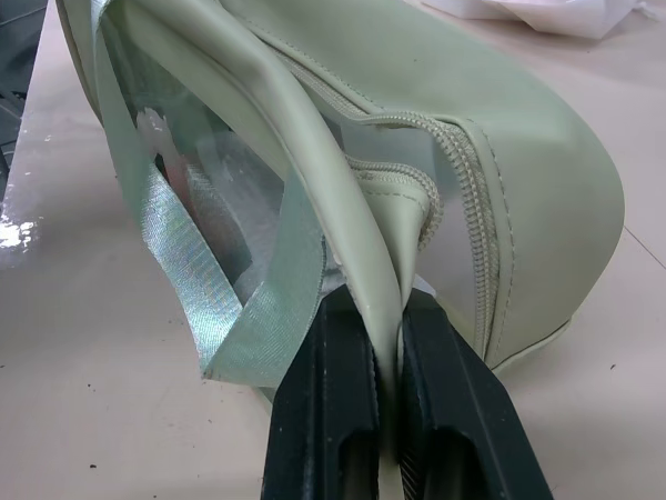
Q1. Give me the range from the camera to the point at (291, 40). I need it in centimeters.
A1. 12.4 cm

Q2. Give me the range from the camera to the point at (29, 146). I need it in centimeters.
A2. 32.9 cm

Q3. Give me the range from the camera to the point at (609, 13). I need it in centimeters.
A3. 40.7 cm

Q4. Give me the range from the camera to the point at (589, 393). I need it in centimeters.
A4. 19.8 cm

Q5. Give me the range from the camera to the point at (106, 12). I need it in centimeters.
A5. 13.9 cm

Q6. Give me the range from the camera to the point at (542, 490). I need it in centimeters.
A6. 5.4 cm

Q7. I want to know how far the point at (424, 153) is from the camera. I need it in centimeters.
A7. 9.3 cm

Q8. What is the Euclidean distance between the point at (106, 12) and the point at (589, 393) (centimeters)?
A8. 24.4 cm

